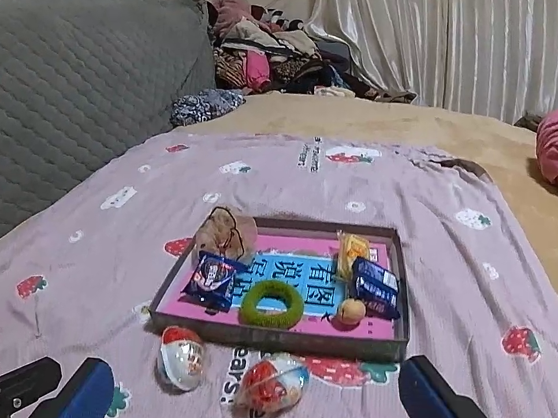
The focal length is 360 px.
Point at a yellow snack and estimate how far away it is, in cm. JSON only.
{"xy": [353, 247], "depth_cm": 47.6}
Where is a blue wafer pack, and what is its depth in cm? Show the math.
Pixel: (375, 286)
Endpoints: (374, 262), (377, 315)
Size in pixels = √((377 − 374)² + (315 − 262)²) = 53 px
Physical size ≈ 6.6 cm
Depth = focal length × physical size ÷ size in pixels = 360 × 6.6 ÷ 53 = 44.8 cm
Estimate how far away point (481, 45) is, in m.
1.885
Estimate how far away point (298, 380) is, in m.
0.309
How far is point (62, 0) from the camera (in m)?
0.752
